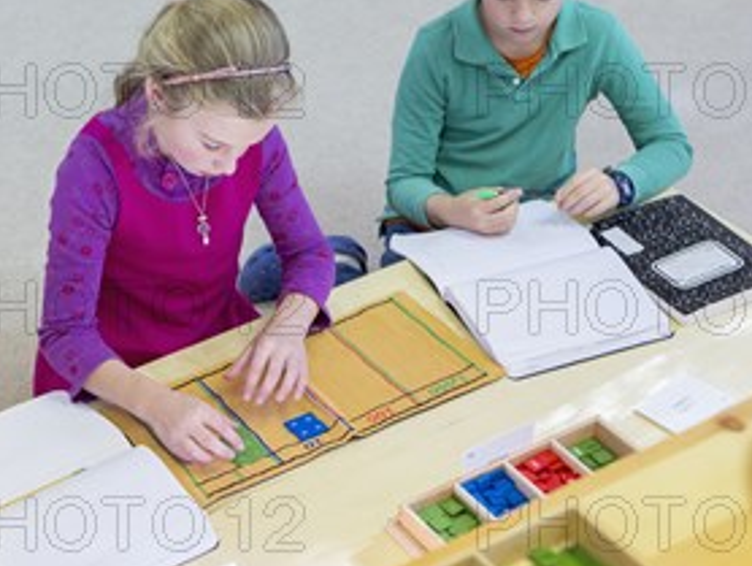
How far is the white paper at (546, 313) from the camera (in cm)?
256.8
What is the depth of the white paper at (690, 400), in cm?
242.0
